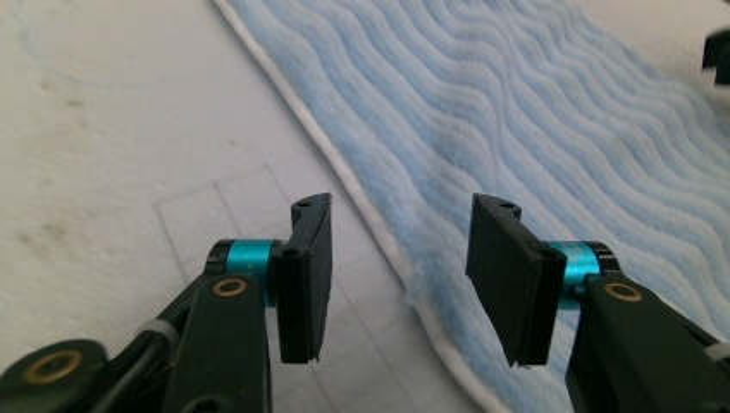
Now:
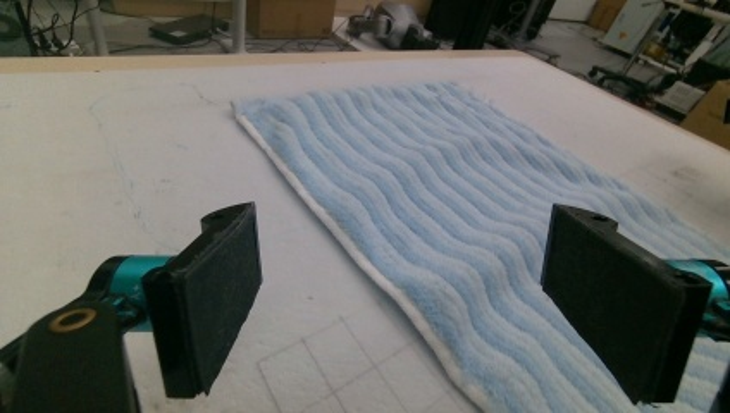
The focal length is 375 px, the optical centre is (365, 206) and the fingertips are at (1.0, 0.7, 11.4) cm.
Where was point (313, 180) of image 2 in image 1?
[255, 15]
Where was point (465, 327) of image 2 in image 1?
[404, 195]
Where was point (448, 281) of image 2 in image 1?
[392, 149]
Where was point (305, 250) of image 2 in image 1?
[233, 90]
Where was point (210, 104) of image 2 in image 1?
out of view
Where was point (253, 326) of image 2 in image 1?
[156, 165]
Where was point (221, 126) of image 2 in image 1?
out of view
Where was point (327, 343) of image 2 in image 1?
[245, 189]
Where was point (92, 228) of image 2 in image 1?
out of view
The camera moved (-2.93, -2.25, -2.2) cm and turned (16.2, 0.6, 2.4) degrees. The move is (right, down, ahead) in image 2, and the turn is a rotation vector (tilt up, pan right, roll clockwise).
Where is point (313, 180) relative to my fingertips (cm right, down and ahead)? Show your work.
Same point in image 1: (255, 15)
Lens distortion: small
Corrected for the turn = (255, 15) rotated by (-16.2, -0.6, -2.4) degrees = (256, 138)
Disparity in x = 256 − 313 = -57 px
Pixels from centre = 256 − 365 = -109 px
Depth = (focal length × move right − pixels from centre × move ahead) ÷ disparity = (375 × (-2.93) − (-109) × (-2.2)) ÷ (-57) = (-1098.75 − 239.8) ÷ (-57) = -1338.55 ÷ (-57) = 23.5 cm
Right of the camera = (x − centre x) × depth ÷ focal length = (313 − 365) × 23.5 ÷ 375 = -3.3 cm
Down from the camera = (y − centre y) × depth ÷ focal length = (180 − 206) × 23.5 ÷ 375 = -1.6 cm
From the fingertips = (right, down, depth) − fingertips = (-3.3, -1.6, 23.5) − (1.0, 0.7, 11.4) = (-4.3, -2.3, 12.1) cm
Between the fingers? no
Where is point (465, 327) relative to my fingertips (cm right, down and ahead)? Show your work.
Same point in image 1: (404, 195)
Lens distortion: small
Corrected for the turn = (404, 195) rotated by (-16.2, -0.6, -2.4) degrees = (403, 301)
Disparity in x = 403 − 465 = -62 px
Pixels from centre = 403 − 365 = 38 px
Depth = (focal length × move right − pixels from centre × move ahead) ÷ disparity = (375 × (-2.93) − 38 × (-2.2)) ÷ (-62) = (-1098.75 − (-83.6)) ÷ (-62) = -1015.15 ÷ (-62) = 16.4 cm
Right of the camera = (x − centre x) × depth ÷ focal length = (465 − 365) × 16.4 ÷ 375 = 4.4 cm
Down from the camera = (y − centre y) × depth ÷ focal length = (327 − 206) × 16.4 ÷ 375 = 5.3 cm
From the fingertips = (right, down, depth) − fingertips = (4.4, 5.3, 16.4) − (1.0, 0.7, 11.4) = (3.4, 4.6, 5.0) cm
Between the fingers? no
